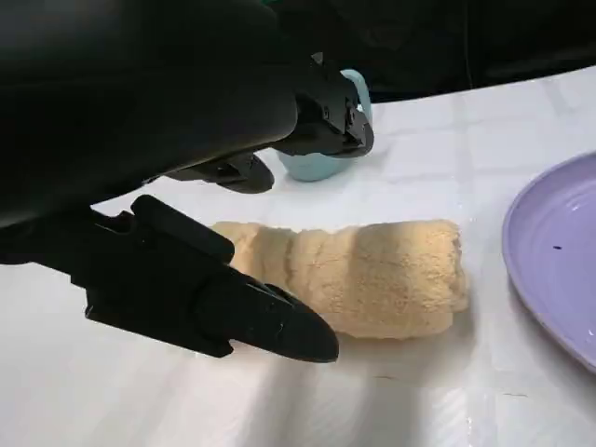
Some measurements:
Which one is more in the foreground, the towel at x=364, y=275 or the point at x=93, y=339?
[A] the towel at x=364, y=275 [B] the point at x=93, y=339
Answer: [A] the towel at x=364, y=275
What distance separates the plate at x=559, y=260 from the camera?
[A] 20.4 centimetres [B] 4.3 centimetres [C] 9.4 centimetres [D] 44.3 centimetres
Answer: [A] 20.4 centimetres
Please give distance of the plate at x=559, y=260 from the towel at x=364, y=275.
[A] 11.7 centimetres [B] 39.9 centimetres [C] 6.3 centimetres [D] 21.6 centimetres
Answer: [A] 11.7 centimetres
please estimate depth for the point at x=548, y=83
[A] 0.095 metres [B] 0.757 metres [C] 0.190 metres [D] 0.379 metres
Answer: [D] 0.379 metres
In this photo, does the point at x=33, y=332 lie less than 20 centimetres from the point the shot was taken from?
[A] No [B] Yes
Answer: [A] No
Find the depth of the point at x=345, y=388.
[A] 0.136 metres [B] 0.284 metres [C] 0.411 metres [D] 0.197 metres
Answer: [D] 0.197 metres
